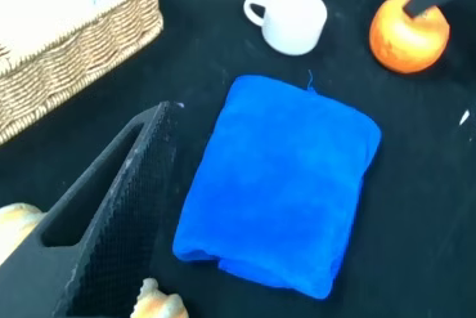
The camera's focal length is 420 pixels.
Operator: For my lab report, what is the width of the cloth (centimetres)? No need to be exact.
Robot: Approx. 12 centimeters
